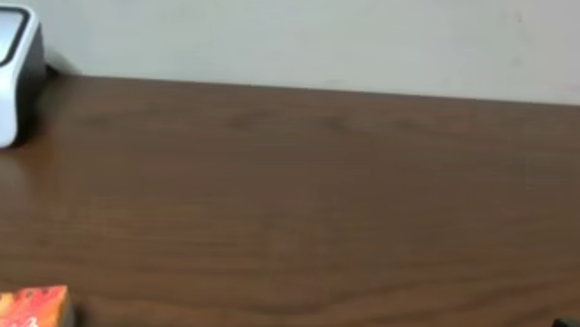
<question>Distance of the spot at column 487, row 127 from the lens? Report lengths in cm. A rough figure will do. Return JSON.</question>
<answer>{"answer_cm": 58}</answer>
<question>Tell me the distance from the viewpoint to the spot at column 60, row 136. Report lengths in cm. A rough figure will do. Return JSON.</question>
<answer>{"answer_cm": 48}</answer>
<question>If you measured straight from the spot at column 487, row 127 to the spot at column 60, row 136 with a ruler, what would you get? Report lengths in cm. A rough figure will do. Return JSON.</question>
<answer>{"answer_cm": 40}</answer>
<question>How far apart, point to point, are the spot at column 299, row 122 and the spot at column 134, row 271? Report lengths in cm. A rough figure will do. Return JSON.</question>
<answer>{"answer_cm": 25}</answer>
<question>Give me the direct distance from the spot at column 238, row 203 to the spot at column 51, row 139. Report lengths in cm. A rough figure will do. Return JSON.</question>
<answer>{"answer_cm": 18}</answer>
